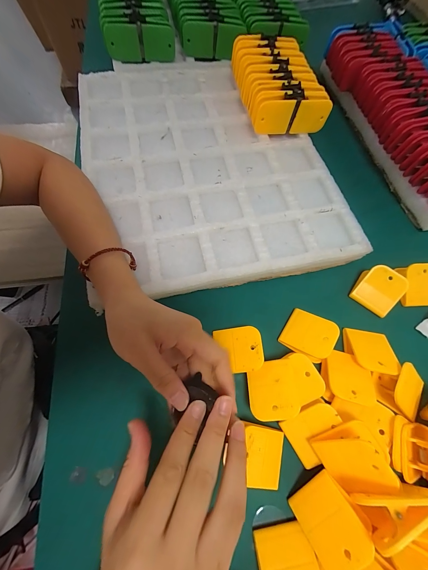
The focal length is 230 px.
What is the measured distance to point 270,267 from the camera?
0.905 feet

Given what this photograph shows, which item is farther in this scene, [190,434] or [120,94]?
[120,94]

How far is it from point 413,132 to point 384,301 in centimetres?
25.3

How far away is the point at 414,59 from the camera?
394 mm

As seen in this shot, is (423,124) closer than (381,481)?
No

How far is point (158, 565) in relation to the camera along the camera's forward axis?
12.3 cm

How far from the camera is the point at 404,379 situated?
0.241 metres

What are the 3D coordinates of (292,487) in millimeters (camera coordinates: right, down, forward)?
(76, 196, 221)

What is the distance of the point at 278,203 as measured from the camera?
32.3 cm

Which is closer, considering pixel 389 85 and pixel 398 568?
pixel 398 568

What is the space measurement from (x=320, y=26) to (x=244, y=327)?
849 mm

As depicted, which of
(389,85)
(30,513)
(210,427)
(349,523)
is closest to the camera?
(210,427)

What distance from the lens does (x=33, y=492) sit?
1.039ft

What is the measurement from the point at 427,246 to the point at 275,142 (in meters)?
0.296

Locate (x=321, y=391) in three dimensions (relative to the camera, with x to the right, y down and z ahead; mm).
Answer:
(107, 107, 230)

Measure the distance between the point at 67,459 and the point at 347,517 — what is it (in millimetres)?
253

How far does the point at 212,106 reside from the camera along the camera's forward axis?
38.9cm

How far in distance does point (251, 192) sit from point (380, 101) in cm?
26.4

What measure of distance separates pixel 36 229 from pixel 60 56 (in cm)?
161.2

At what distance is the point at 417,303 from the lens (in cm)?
30.0

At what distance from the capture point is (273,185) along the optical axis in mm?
341

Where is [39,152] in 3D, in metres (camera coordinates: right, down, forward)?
(-0.192, -0.146, 0.253)

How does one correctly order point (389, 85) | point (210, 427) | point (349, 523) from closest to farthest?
point (210, 427), point (349, 523), point (389, 85)
